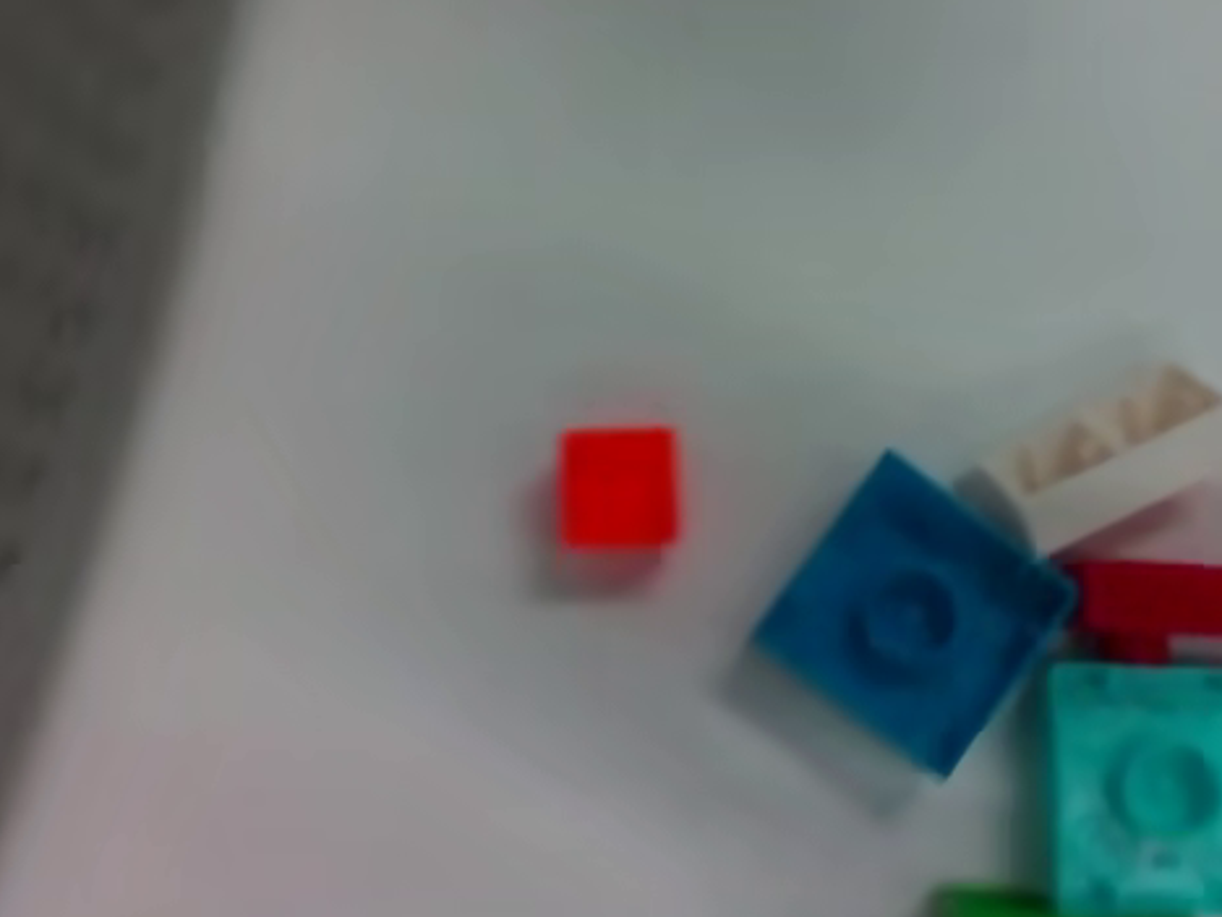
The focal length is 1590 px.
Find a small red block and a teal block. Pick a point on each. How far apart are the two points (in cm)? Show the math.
Small red block: pixel (617, 474), depth ≈ 21.1 cm
Teal block: pixel (1176, 761), depth ≈ 20.9 cm
Offset across the image ≈ 8.2 cm
Depth offset = 21.1 − 20.9 = 0.2 cm
Total distance = √(offset across the image² + depth offset²) = √(8.2² + 0.2²) = 8.2 cm
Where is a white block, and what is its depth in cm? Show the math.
Pixel: (1139, 445)
Edges: (1078, 408), (1135, 511)
Span in pixels = √((1135 − 1078)² + (511 − 408)²) = 118 px
Physical span ≈ 1.7 cm
Depth = focal length × physical span ÷ span in pixels = 1590 × 1.7 ÷ 118 = 22.9 cm
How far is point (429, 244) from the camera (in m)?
0.227
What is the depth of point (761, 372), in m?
0.224
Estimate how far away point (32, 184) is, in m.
0.172
